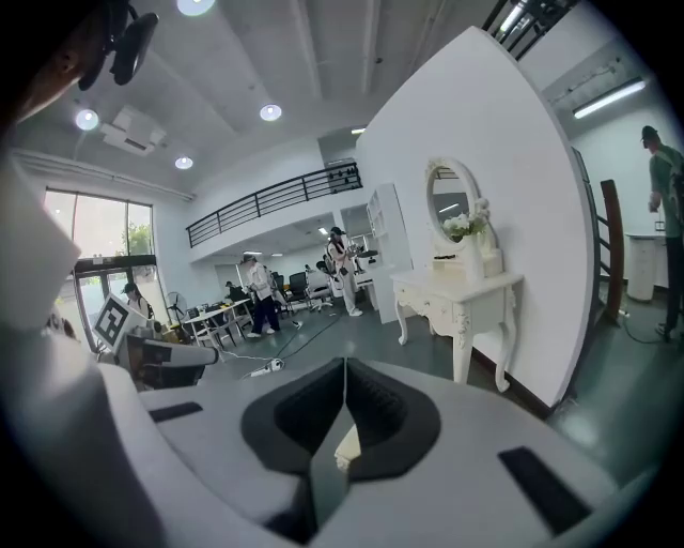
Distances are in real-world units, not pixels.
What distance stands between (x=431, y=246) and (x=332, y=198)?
3019mm

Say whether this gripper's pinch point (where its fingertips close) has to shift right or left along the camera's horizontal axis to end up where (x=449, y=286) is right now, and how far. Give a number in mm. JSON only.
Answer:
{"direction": "right", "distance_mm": 544}

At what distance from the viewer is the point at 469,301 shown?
0.571 m

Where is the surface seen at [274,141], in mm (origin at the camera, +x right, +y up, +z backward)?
(-1899, 3679, -3391)

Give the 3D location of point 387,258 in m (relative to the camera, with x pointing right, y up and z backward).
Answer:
(0.679, 0.313, -2.500)

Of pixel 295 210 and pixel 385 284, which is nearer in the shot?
pixel 385 284

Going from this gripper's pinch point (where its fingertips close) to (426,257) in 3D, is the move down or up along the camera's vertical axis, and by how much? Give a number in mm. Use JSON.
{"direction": "up", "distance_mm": 268}

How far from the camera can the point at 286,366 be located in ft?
5.450

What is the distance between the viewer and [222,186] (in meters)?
3.682

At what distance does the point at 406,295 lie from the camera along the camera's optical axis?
118.0cm

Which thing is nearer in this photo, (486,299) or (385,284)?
(486,299)

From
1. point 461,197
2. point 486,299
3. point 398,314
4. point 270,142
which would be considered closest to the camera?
point 486,299

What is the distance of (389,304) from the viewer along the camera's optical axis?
2094 mm

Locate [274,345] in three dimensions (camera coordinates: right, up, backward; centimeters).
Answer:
(-108.8, -103.4, -228.1)

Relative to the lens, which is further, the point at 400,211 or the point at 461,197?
the point at 400,211

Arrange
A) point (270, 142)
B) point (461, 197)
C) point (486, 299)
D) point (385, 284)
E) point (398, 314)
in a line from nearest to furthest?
1. point (486, 299)
2. point (461, 197)
3. point (398, 314)
4. point (385, 284)
5. point (270, 142)

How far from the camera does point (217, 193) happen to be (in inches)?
146.27

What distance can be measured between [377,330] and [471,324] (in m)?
1.496

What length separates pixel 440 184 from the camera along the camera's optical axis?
987 mm

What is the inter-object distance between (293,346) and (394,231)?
2.073 metres

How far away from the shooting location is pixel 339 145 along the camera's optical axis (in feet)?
11.596

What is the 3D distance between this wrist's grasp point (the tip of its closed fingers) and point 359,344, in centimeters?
184.6

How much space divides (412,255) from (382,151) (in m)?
1.459

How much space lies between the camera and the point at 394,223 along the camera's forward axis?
1.950 meters

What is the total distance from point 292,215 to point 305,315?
2.414m

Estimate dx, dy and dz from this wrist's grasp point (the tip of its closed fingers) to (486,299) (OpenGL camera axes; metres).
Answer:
(0.643, -0.040, -0.477)

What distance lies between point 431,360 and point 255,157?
565.0cm
